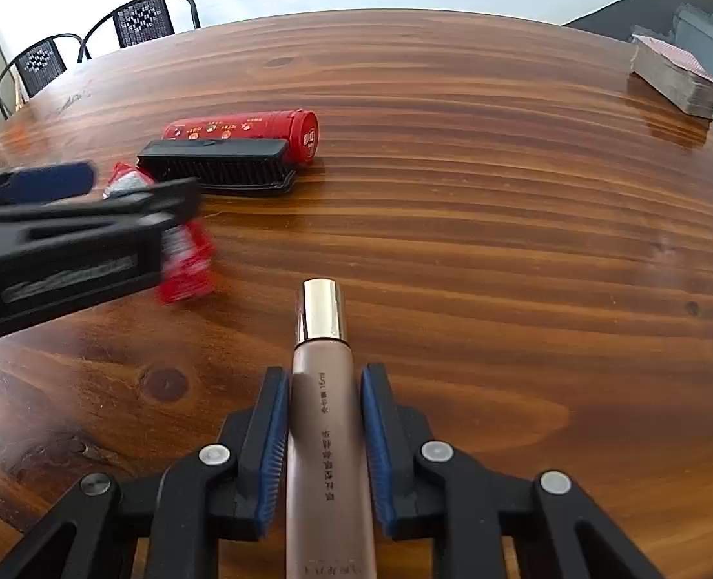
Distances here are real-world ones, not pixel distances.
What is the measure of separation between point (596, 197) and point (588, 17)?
1.641 metres

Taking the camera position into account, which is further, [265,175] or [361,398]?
[265,175]

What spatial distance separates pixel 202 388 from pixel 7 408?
108 millimetres

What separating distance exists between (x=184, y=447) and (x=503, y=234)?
15.7cm

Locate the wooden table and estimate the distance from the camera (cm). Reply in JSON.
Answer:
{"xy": [556, 237], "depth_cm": 16.9}

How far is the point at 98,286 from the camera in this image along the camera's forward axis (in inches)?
3.53

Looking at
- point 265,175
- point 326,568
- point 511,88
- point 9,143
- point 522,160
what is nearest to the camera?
point 326,568

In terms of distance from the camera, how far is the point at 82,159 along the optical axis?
0.836 ft

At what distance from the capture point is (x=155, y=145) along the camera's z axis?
0.195 meters

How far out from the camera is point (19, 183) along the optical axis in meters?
0.128

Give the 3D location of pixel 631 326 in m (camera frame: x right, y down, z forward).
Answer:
(0.115, 0.016, 0.137)

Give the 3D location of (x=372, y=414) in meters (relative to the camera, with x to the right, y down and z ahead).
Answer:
(0.004, 0.030, 0.093)

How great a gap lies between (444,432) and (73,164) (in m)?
0.207

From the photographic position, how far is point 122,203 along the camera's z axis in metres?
0.108

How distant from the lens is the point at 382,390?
0.100 m

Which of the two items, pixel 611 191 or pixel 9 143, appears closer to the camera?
pixel 611 191

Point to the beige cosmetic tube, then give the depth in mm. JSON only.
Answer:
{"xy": [327, 457], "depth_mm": 96}

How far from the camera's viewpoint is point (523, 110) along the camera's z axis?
0.242 m

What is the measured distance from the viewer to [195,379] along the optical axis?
13.7 cm
